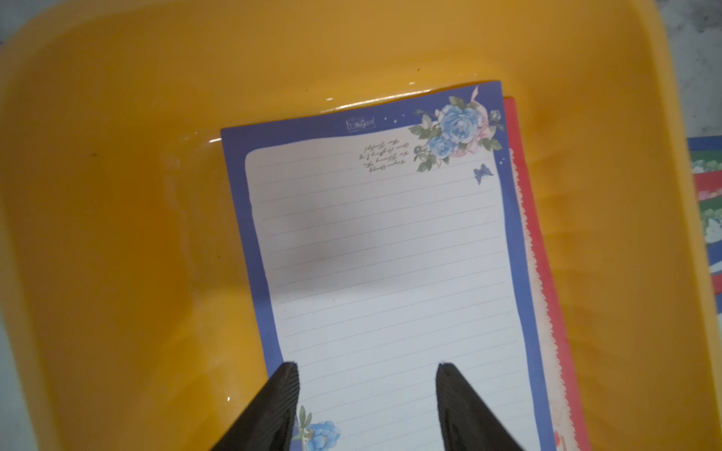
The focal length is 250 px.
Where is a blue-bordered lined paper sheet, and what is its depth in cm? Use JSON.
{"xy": [374, 194], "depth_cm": 14.8}
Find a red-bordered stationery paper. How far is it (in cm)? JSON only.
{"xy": [562, 390], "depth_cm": 16.3}
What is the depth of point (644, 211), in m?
0.112
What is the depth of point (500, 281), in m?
0.157
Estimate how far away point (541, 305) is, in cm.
16.0
